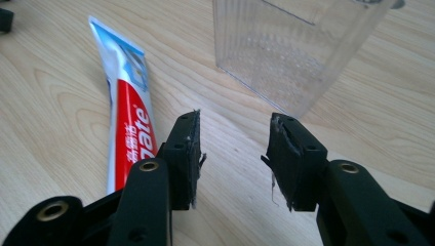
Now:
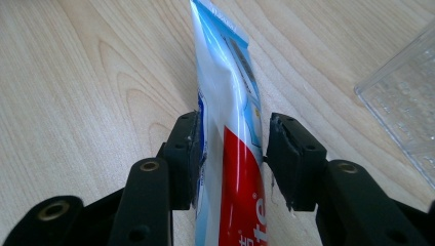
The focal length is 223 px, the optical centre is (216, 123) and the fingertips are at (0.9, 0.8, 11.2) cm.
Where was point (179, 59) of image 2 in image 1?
[96, 70]
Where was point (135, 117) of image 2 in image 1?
[65, 108]
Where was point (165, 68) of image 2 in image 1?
[86, 76]
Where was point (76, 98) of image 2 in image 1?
[16, 106]
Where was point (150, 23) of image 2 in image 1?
[73, 53]
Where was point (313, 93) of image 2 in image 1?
[190, 71]
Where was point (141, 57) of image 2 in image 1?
[67, 74]
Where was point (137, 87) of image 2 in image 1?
[66, 91]
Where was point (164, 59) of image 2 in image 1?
[85, 72]
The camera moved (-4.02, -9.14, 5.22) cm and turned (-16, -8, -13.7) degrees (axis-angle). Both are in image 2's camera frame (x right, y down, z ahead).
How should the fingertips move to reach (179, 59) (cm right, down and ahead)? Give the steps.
Same point in image 1: (96, 70)
Lens distortion: small
Corrected for the turn = (96, 70) rotated by (16, 8, 13.7) degrees = (145, -23)
Disparity in y = -23 - 59 = -82 px
Pixels from centre = -23 - 123 = -146 px
Depth = (focal length * move down - pixels from centre * move ahead) / disparity = (223 * (-9.14) - (-146) * 5.22) / (-82) = (-2038.22 - (-762.12)) / (-82) = -1276.1 / (-82) = 15.6 cm
Right of the camera = (x - centre x) * depth / focal length = (179 - 216) * 15.6 / 223 = -2.6 cm
Down from the camera = (y - centre y) * depth / focal length = (59 - 123) * 15.6 / 223 = -4.5 cm
Offset = (right, down, depth) - fingertips = (-2.6, -4.5, 15.6) - (0.9, 0.8, 11.2) = (-3.5, -5.3, 4.4) cm
Between the fingers? no
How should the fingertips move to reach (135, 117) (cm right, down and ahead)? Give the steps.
Same point in image 1: (65, 108)
Lens distortion: small
Corrected for the turn = (65, 108) rotated by (16, 8, 13.7) degrees = (112, 14)
Disparity in y = 14 - 117 = -103 px
Pixels from centre = 14 - 123 = -109 px
Depth = (focal length * move down - pixels from centre * move ahead) / disparity = (223 * (-9.14) - (-109) * 5.22) / (-103) = (-2038.22 - (-568.98)) / (-103) = -1469.24 / (-103) = 14.3 cm
Right of the camera = (x - centre x) * depth / focal length = (135 - 216) * 14.3 / 223 = -5.2 cm
Down from the camera = (y - centre y) * depth / focal length = (117 - 123) * 14.3 / 223 = -0.4 cm
Offset = (right, down, depth) - fingertips = (-5.2, -0.4, 14.3) - (0.9, 0.8, 11.2) = (-6.1, -1.2, 3.1) cm
Between the fingers? no
